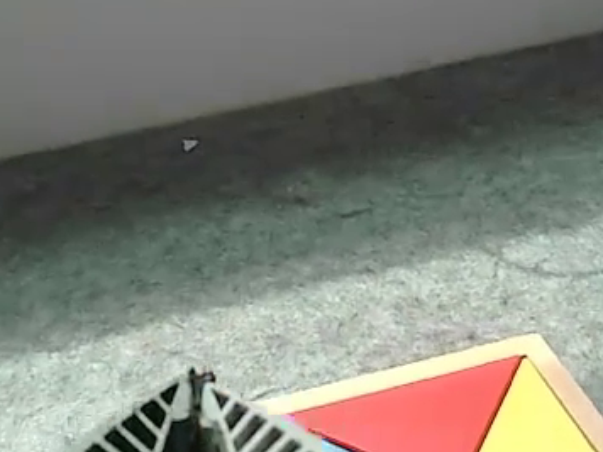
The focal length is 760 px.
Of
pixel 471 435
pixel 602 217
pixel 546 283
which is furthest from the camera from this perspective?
pixel 602 217

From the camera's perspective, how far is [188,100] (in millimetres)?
484

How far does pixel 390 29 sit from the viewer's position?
0.494 m

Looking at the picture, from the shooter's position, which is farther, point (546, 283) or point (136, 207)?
point (136, 207)

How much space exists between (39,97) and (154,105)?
2.74 inches

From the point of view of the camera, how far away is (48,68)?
449 mm

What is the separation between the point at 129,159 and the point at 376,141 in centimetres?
14.6

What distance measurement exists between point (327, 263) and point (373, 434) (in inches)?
4.35

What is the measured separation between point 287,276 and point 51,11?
211 mm

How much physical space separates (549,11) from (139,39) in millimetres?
263

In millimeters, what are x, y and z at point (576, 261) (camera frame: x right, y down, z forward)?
(121, 16, 351)

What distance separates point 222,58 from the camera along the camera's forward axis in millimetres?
474

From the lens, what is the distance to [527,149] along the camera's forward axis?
427 mm

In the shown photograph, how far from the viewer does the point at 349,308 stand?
33.5cm

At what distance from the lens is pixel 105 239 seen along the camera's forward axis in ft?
1.279

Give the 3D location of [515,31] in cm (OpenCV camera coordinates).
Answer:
(13.8, -12.5, 52.0)

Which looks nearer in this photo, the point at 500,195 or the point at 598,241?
the point at 598,241

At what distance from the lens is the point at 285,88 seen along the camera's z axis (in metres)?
0.497

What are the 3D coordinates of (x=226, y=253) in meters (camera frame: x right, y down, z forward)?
(-0.037, 0.013, 0.373)

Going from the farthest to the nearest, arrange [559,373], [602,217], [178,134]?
[178,134] > [602,217] > [559,373]

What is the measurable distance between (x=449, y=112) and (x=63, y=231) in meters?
0.235

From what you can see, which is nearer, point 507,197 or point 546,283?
point 546,283

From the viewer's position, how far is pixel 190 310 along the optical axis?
0.341 metres
